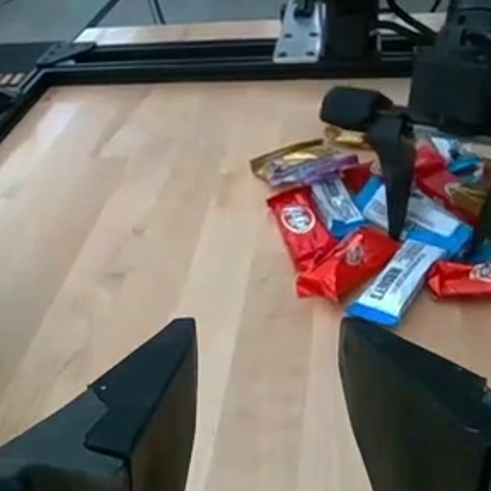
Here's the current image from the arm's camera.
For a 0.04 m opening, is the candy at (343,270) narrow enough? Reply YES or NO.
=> YES.
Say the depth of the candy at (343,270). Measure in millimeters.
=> Around 370 mm.
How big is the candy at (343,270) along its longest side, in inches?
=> Around 2.8 in.
